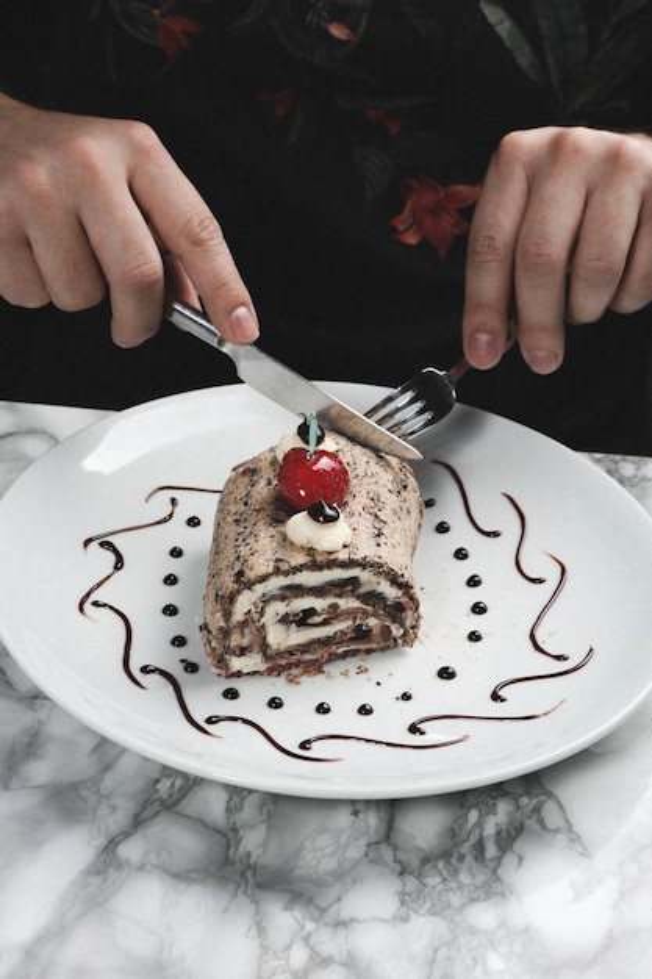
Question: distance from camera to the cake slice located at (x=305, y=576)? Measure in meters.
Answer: 0.604 meters.

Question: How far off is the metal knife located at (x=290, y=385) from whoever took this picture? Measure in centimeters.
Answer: 63.3 centimeters.

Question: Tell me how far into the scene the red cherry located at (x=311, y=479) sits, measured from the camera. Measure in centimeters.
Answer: 60.3 centimeters.

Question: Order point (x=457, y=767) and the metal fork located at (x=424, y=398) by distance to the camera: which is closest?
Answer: Point (x=457, y=767).

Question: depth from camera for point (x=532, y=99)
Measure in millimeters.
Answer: 709 millimeters.

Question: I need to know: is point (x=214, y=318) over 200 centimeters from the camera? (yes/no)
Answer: No.

